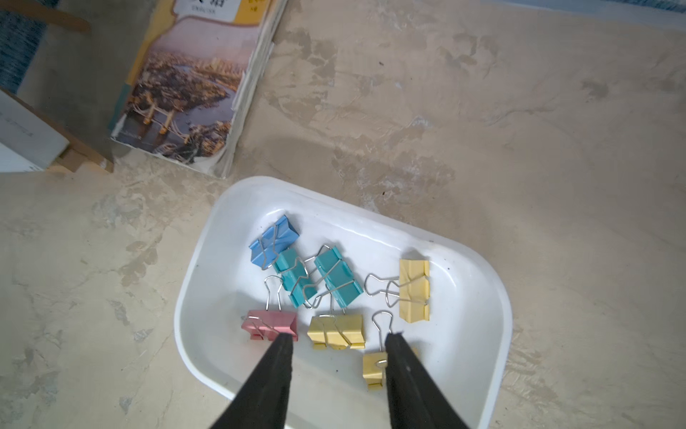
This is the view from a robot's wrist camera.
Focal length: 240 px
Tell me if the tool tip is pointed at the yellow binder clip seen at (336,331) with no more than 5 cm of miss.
no
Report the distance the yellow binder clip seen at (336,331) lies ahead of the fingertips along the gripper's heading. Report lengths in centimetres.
9 cm more.
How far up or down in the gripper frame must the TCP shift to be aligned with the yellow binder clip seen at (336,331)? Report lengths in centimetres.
Shift 10 cm down.
